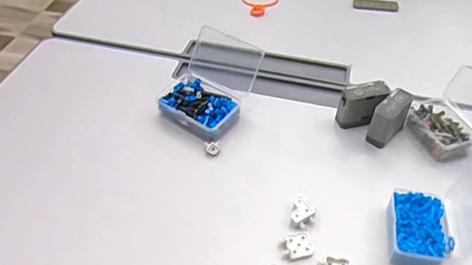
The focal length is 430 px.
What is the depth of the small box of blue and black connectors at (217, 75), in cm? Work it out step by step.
Opposite edges: (242, 39), (186, 128)
Physical span ≈ 13.1 cm
Span in pixels = sqrt((242 - 186)^2 + (128 - 39)^2) = 105 px
Distance from the camera = focal length * physical span / span in pixels = 430 * 13.1 / 105 = 53.6 cm
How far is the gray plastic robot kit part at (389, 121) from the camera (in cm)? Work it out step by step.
Opposite edges: (400, 88), (377, 147)
Physical span ≈ 7.6 cm
Span in pixels = sqrt((400 - 377)^2 + (147 - 88)^2) = 63 px
Distance from the camera = focal length * physical span / span in pixels = 430 * 7.6 / 63 = 51.9 cm
